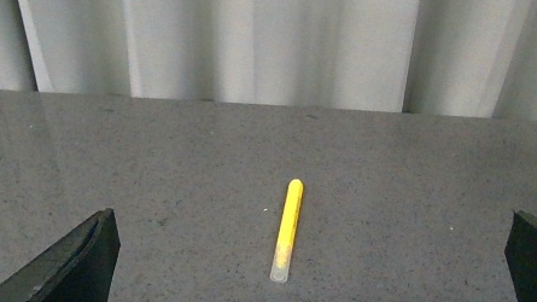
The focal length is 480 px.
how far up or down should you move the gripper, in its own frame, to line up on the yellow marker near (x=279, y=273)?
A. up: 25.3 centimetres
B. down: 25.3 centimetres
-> B
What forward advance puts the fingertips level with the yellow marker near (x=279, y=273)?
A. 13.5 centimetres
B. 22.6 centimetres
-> B
